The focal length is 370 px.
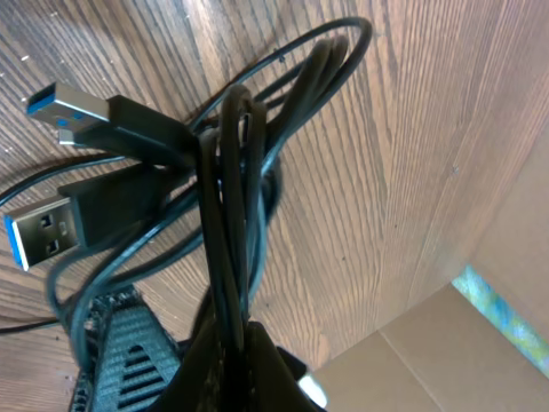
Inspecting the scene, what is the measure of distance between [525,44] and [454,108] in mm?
75

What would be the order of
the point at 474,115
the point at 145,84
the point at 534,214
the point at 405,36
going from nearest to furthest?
the point at 145,84 → the point at 405,36 → the point at 474,115 → the point at 534,214

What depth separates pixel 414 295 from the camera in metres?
0.846

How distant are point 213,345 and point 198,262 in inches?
10.06

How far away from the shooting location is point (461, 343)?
88.1cm

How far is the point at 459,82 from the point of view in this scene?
1.106 feet

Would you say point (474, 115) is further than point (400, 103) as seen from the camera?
Yes

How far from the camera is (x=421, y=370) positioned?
2.830 ft

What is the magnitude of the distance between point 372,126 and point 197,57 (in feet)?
0.568

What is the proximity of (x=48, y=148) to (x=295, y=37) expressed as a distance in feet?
0.487

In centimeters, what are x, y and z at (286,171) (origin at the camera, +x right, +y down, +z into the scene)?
(0.9, -2.8, 29.7)

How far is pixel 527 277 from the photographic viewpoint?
2.408 ft

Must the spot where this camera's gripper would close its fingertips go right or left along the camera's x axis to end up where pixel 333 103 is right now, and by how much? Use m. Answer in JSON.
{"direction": "right", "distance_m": 0.051}

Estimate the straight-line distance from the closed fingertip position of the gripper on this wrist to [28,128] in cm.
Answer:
15.0

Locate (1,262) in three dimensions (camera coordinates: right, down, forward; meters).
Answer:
(-0.168, 0.035, 0.213)

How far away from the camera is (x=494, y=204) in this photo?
2.126 feet

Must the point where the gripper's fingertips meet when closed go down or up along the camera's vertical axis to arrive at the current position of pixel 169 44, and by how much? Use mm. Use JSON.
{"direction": "up", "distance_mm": 113}

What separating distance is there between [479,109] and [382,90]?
0.160 m

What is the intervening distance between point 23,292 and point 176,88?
17.7cm

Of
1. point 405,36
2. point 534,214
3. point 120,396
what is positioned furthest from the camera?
point 534,214

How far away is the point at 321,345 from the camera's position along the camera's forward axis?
0.746m

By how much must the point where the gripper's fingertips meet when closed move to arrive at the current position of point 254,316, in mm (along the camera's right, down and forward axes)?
(-16, 106, 376)

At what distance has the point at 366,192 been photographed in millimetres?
392

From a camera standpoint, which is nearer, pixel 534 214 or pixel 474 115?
pixel 474 115

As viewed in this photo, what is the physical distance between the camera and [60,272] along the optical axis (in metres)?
0.229

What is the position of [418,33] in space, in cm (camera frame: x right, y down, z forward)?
(9.9, -11.9, 26.6)

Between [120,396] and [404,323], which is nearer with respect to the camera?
[120,396]
